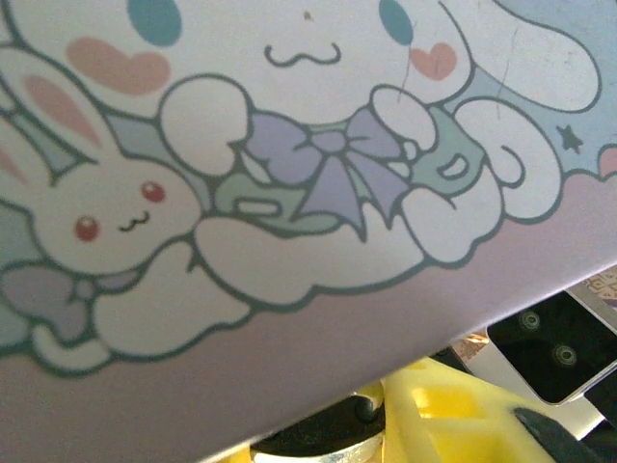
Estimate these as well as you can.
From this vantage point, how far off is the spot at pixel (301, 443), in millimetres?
It's about 63 millimetres away.
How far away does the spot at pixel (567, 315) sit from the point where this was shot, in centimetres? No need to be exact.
It's about 15 centimetres away.
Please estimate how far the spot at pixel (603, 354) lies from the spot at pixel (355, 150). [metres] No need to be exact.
It comes to 0.15 metres.
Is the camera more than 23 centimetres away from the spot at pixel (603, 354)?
No
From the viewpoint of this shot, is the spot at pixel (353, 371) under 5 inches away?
Yes
